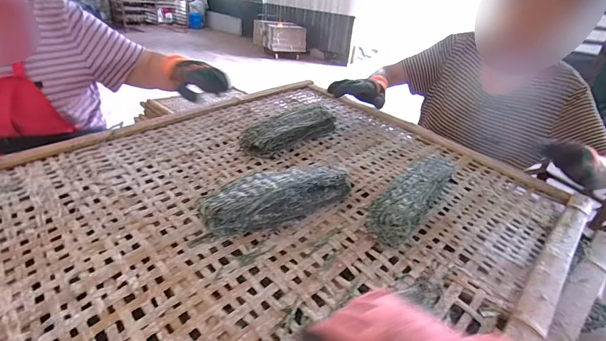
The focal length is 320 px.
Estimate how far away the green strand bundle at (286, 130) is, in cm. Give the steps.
Opposite edges: (240, 148), (332, 111)
True span ≈ 20.7 cm
Apparent span = √((332 − 240)² + (148 − 111)²) = 99 px
Depth = focal length × true span ÷ apparent span = 320 × 20.7 ÷ 99 = 66.9 cm
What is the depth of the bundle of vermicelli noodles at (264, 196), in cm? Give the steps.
Opposite edges: (199, 218), (349, 175)
True span ≈ 23.5 cm
Apparent span = √((349 − 199)² + (218 − 175)²) = 156 px
Depth = focal length × true span ÷ apparent span = 320 × 23.5 ÷ 156 = 48.2 cm
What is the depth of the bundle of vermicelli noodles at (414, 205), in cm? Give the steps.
Opposite edges: (441, 155), (376, 238)
True span ≈ 17.5 cm
Apparent span = √((441 − 376)² + (238 − 155)²) = 105 px
Depth = focal length × true span ÷ apparent span = 320 × 17.5 ÷ 105 = 53.3 cm
